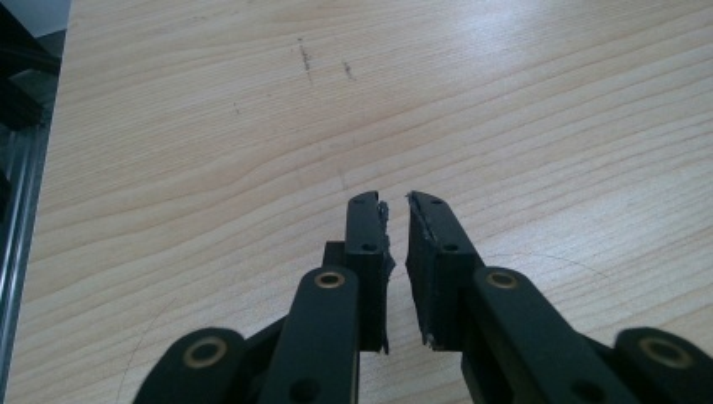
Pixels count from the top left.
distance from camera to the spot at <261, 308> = 14.1 cm
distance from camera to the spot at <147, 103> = 20.8 cm
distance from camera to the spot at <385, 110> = 18.3 cm
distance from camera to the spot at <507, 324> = 6.0 cm
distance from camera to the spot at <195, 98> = 20.5 cm
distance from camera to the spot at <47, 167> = 19.4 cm
